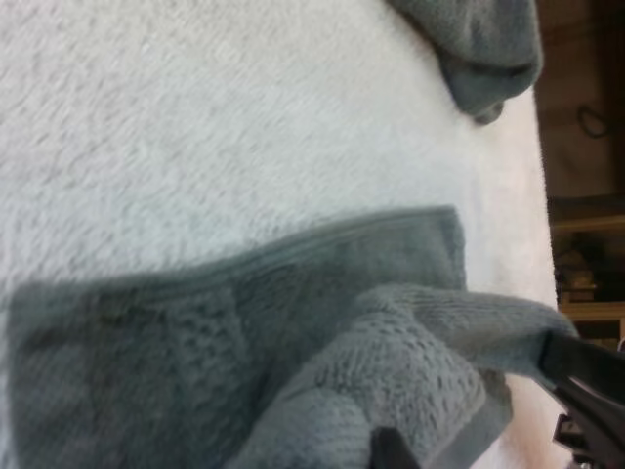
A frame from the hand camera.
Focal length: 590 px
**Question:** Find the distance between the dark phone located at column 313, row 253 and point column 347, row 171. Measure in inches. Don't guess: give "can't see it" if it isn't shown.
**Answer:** can't see it

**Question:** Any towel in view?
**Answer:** yes

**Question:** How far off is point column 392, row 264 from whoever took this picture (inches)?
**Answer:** 10.0

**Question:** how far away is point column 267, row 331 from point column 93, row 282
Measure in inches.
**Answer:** 2.5

